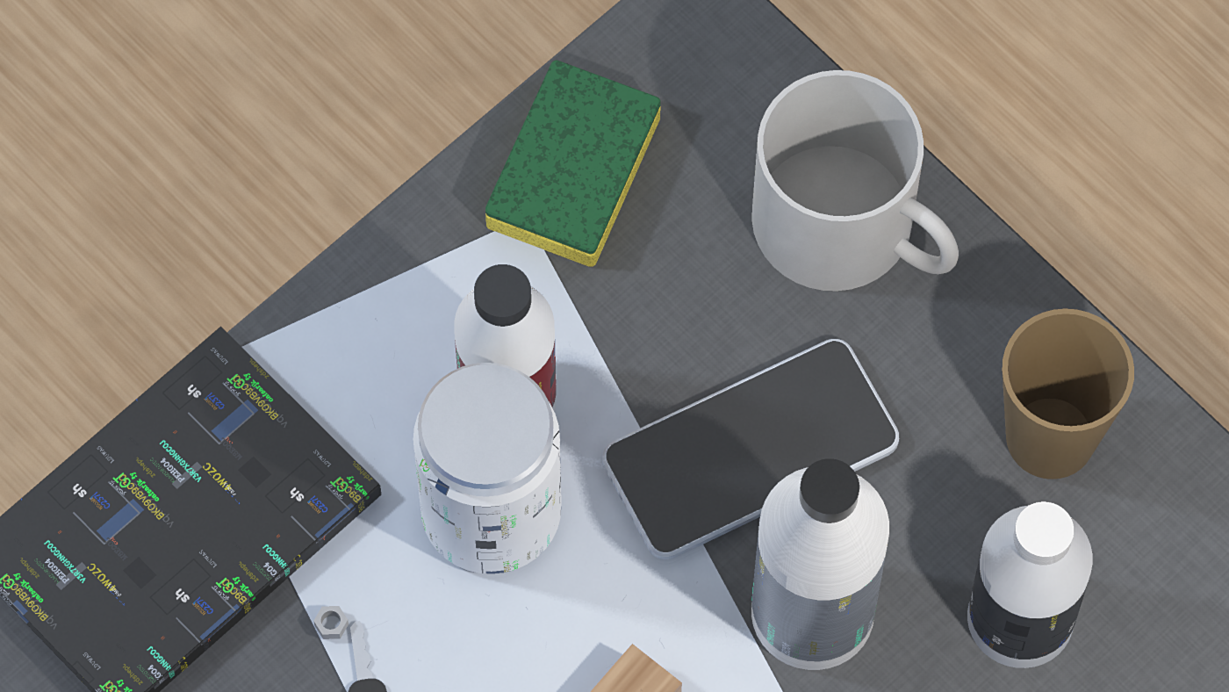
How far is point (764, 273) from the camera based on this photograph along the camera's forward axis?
2.490m

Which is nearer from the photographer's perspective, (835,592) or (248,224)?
(835,592)

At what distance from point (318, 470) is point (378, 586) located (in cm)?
7.2

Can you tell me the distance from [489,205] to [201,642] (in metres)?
0.296

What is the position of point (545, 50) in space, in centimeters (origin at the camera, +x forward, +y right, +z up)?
(324.8, -5.0, 21.6)

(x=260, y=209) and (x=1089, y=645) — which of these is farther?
(x=260, y=209)

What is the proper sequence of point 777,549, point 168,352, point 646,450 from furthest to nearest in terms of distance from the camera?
point 168,352 > point 646,450 > point 777,549

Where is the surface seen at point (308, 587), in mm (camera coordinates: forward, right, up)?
(2418, -167, -132)

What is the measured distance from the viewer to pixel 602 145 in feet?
8.178

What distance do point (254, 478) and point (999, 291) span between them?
0.430 metres

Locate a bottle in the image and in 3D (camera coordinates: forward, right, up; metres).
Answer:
(1029,585), at (2.303, 0.215, -0.124)

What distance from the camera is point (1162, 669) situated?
2.403 m

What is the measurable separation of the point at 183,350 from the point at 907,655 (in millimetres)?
900

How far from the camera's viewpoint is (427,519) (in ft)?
7.837

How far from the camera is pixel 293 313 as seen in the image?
8.138 ft

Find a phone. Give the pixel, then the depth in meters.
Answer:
[746,446], 2.441 meters

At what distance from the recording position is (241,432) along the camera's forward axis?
243.5cm

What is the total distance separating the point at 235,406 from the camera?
244.1 centimetres

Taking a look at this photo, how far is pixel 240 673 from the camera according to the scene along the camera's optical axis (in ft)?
7.876
